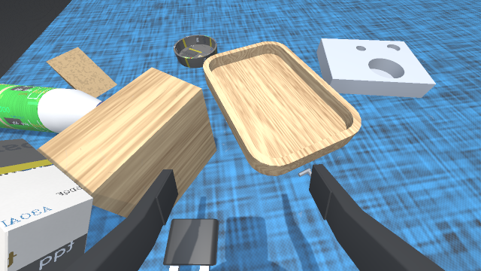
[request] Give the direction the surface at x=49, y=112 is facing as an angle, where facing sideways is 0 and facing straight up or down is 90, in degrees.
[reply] 47 deg
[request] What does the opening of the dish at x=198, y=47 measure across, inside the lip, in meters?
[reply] 0.063 m
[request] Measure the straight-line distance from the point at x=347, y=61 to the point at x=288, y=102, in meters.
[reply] 0.106 m
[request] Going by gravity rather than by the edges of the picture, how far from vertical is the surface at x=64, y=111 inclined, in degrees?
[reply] 49 deg
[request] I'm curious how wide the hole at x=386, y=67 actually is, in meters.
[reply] 0.043 m
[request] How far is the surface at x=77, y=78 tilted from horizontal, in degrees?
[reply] 33 deg
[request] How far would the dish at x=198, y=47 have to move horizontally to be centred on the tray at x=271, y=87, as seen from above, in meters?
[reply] 0.151 m
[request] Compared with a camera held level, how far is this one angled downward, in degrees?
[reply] 55 deg
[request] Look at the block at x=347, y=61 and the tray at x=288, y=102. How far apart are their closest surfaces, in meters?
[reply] 0.012 m
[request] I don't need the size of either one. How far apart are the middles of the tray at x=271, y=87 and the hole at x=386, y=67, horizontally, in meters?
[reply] 0.156 m
